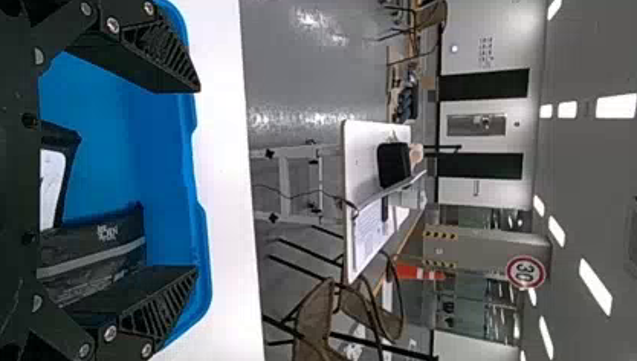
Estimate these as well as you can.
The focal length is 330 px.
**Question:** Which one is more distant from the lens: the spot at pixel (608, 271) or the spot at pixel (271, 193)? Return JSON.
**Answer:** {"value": "spot at pixel (608, 271)"}

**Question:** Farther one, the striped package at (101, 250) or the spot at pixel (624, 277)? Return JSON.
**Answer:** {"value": "spot at pixel (624, 277)"}

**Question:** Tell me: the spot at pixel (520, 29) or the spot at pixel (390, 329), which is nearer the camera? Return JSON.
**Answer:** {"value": "spot at pixel (390, 329)"}

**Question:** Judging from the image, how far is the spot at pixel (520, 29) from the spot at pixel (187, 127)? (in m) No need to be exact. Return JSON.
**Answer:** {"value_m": 10.3}

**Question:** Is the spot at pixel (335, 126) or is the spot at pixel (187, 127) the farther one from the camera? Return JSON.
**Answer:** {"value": "spot at pixel (335, 126)"}

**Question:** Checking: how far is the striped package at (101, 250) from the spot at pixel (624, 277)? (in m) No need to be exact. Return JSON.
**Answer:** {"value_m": 5.2}

